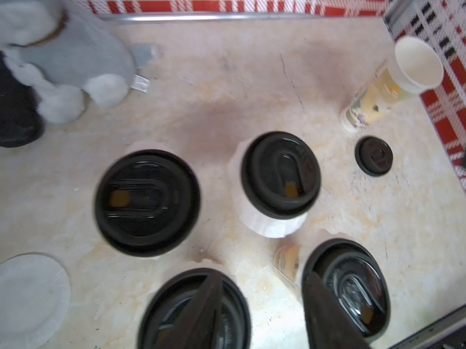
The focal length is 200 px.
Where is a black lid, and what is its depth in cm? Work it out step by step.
Position in the image: (280, 171)
Edge pixels: (245, 192), (315, 157)
Apparent size = sqrt((315 - 245)^2 + (192 - 157)^2) = 78 px
Physical size ≈ 8.0 cm
Distance = focal length * physical size / apparent size = 200 * 8.0 / 78 = 20.5 cm
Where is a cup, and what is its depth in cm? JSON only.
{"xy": [410, 73], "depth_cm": 31.7}
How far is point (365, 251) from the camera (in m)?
0.20
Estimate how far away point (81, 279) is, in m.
0.29
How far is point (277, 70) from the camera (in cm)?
46.2
